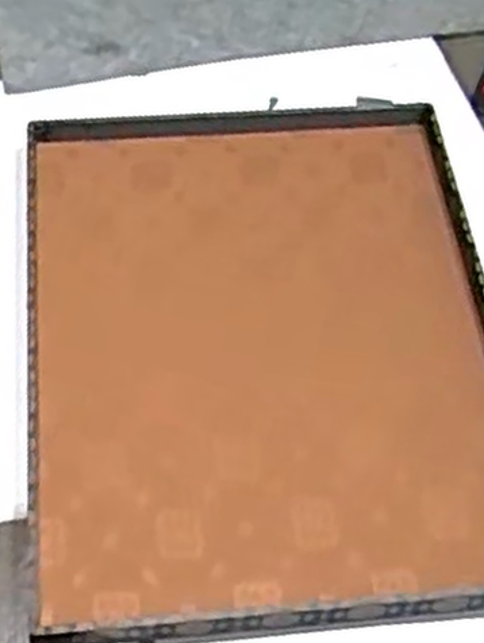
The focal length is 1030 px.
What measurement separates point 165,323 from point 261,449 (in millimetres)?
132

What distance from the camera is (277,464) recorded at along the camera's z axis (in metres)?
0.71

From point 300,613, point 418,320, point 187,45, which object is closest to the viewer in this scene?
point 300,613

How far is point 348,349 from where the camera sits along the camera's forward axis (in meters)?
0.77

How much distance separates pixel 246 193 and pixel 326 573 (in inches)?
13.86

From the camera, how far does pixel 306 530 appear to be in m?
0.69

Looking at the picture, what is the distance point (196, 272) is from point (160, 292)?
42 millimetres

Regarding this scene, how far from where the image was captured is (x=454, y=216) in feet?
2.82

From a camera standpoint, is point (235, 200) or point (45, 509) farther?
point (235, 200)

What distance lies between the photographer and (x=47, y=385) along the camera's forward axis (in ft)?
2.42

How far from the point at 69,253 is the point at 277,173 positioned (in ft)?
0.64

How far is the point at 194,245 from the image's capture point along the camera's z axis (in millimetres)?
854

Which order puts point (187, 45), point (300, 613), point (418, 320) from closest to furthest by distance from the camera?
1. point (300, 613)
2. point (418, 320)
3. point (187, 45)

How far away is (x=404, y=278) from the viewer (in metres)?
0.82

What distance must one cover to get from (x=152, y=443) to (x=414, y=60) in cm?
48.8

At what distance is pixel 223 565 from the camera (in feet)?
2.18

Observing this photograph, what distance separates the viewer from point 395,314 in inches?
31.37

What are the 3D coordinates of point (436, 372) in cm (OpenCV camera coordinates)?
(14.4, 3.8, 76.5)

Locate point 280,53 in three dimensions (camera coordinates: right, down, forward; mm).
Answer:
(36, -248, 969)

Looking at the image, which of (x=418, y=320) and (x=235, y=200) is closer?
(x=418, y=320)

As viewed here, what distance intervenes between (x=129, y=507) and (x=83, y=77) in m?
0.45

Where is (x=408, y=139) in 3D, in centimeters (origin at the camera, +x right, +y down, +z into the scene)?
(14.5, -15.8, 90.7)

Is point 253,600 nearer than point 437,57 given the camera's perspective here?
Yes
